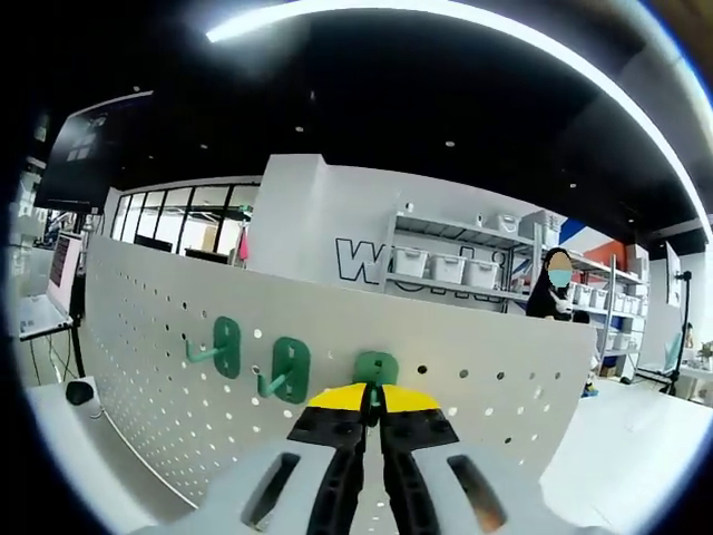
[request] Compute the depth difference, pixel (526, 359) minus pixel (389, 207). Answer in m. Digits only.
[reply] -2.55
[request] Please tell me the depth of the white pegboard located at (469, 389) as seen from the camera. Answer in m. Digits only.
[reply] 0.12
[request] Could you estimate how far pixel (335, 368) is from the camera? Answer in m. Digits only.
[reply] 0.13
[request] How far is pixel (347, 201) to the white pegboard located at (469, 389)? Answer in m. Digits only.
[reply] 2.77
